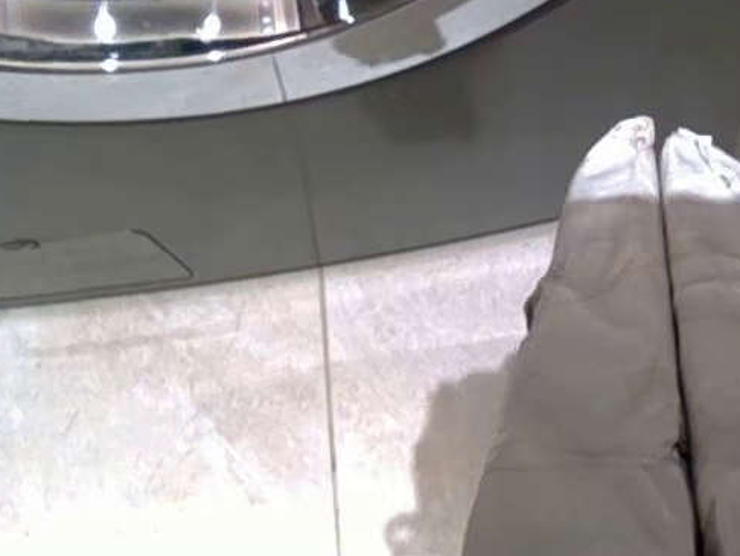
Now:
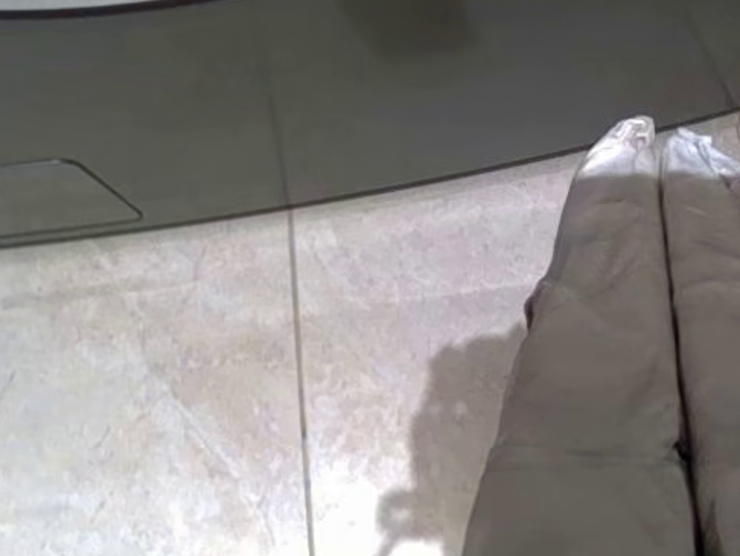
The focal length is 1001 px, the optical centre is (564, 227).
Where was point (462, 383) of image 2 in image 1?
[469, 416]
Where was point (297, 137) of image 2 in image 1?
[333, 209]
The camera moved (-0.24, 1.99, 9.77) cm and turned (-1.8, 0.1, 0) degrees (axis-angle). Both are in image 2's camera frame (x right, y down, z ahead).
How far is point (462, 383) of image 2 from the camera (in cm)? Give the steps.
Match in image 1: (469, 416)
Lens distortion: small
Without the rotation = (469, 416) rotated by (1.8, -0.1, 0) degrees = (468, 384)
Disparity in x = 468 - 462 = 6 px, too small to triangulate
Depth ≈ 69.6 cm
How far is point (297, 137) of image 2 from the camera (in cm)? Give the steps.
Match in image 1: (333, 209)
Lens distortion: small
Without the rotation = (333, 209) rotated by (1.8, -0.1, 0) degrees = (331, 178)
Disparity in y = 178 - 137 = 41 px
Pixels from centre = 178 - 227 = -49 px
Depth = (focal length * move down - pixels from centre * move ahead) / disparity = (1001 * 1.99 - (-49) * 9.77) / 41 = (1991.99 - (-478.73)) / 41 = 2470.72 / 41 = 60.3 cm
